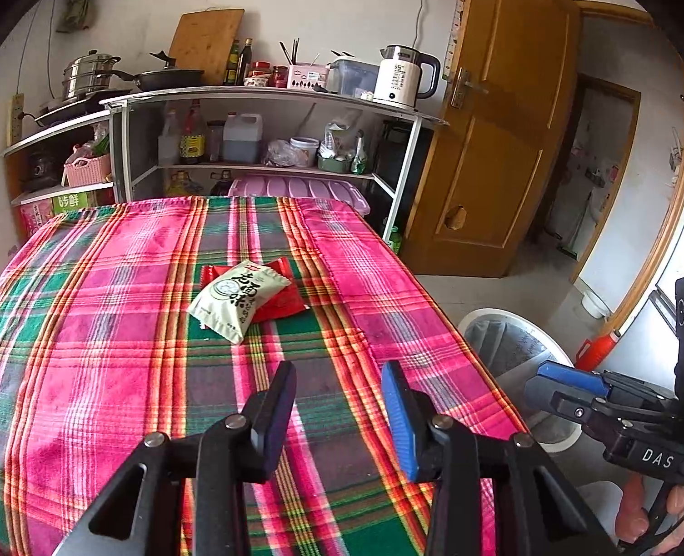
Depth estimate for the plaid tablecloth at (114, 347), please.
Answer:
~0.165 meters
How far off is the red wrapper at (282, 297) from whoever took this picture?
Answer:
~0.251 meters
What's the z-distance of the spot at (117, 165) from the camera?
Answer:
~0.657 meters
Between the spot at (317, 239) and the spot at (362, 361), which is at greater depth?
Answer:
the spot at (317, 239)
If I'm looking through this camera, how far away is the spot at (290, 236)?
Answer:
~0.354 meters
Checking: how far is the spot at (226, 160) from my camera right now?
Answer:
~1.047 meters
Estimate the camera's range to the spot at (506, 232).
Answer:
~1.313 meters
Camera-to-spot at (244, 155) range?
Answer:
~1.042 meters
